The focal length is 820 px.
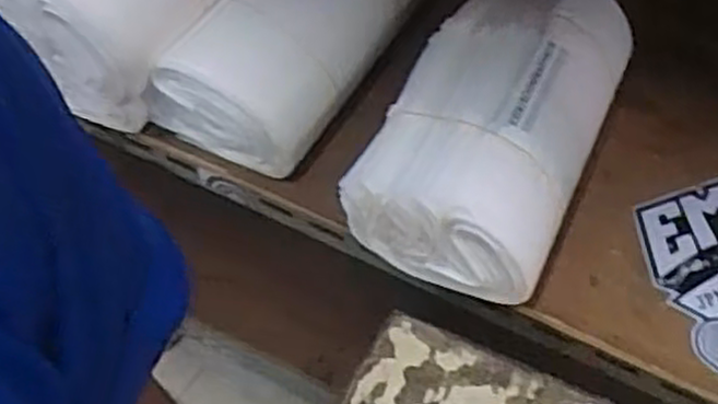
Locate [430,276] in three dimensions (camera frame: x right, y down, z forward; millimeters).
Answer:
(53, 53, 597)

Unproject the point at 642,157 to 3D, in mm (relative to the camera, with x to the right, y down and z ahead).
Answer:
(233, -36, 650)

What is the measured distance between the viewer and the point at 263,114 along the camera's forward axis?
61.4 centimetres

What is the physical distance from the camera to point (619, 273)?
587 millimetres

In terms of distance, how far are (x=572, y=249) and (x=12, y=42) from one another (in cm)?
43.6

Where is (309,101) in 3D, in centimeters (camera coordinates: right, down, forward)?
(-3.5, -7.5, 61.9)

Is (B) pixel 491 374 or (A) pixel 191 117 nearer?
(B) pixel 491 374

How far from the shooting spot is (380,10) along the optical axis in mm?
708

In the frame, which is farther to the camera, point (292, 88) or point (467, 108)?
point (292, 88)

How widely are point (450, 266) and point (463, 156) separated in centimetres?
8.3

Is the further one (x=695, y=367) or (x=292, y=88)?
(x=292, y=88)

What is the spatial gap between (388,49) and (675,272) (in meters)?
0.306

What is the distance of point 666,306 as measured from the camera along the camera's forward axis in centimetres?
56.7

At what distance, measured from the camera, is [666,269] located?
0.582m

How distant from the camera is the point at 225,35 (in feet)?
2.011

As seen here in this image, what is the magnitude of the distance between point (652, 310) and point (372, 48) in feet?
1.070

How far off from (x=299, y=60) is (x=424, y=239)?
0.556 ft

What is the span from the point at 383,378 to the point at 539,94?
232 mm

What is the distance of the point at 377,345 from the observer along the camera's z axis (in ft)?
2.022

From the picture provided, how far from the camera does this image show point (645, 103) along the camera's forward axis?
2.250 ft

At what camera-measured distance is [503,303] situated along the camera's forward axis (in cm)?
57.8
